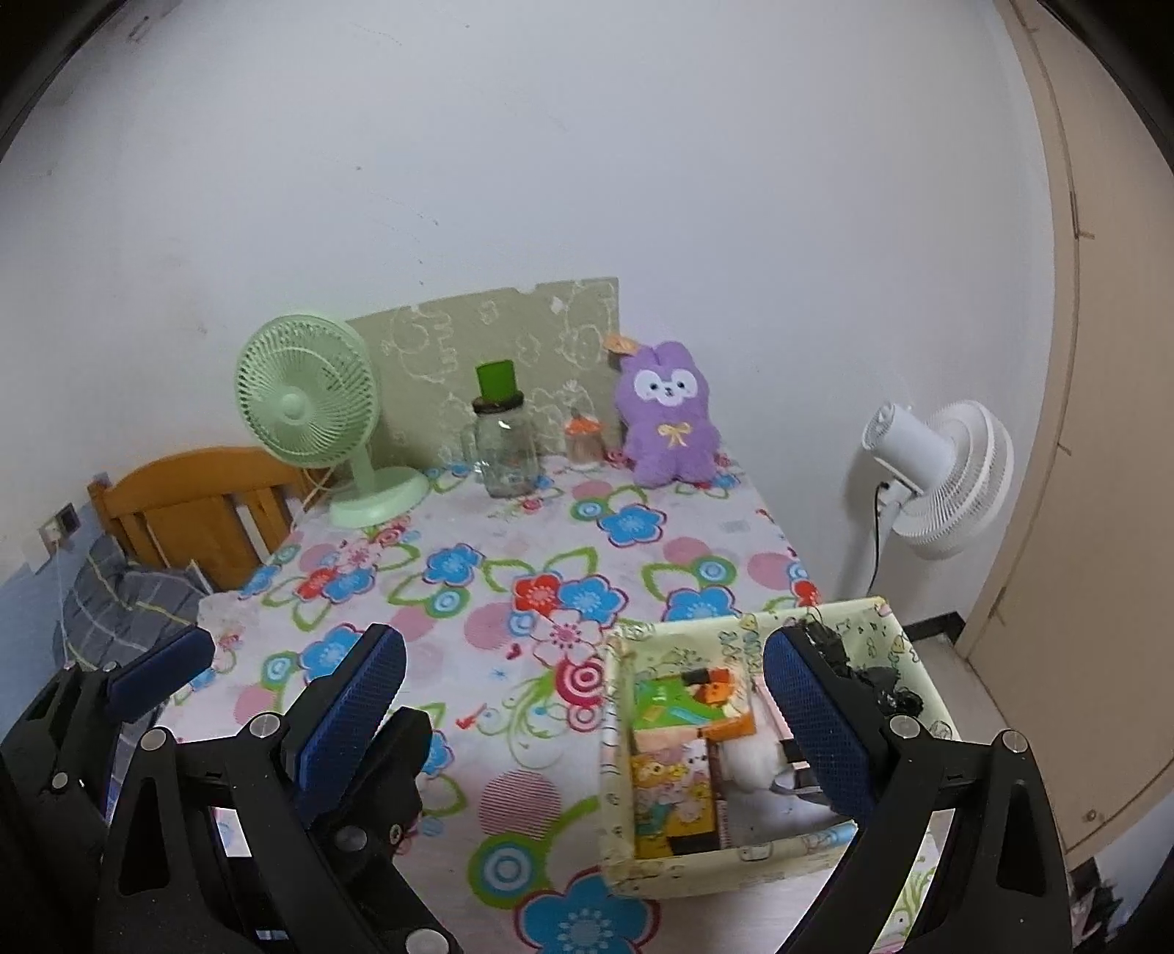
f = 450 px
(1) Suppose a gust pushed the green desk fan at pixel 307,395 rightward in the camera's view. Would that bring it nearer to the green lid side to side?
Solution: yes
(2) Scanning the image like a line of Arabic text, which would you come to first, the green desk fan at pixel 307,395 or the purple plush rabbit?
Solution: the purple plush rabbit
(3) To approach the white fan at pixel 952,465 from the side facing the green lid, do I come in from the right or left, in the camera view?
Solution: left
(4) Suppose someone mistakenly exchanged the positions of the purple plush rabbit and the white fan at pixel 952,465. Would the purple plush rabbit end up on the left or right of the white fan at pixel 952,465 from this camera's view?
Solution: right
